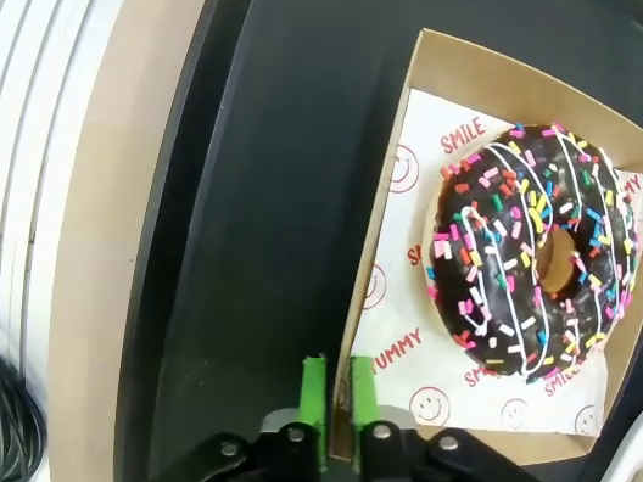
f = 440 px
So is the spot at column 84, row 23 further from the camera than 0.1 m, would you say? yep
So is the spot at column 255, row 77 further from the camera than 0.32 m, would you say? nope
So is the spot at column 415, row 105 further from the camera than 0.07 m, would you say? yep
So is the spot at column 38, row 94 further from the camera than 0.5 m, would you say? nope
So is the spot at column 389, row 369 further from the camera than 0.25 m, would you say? nope
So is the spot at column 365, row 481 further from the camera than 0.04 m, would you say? yep
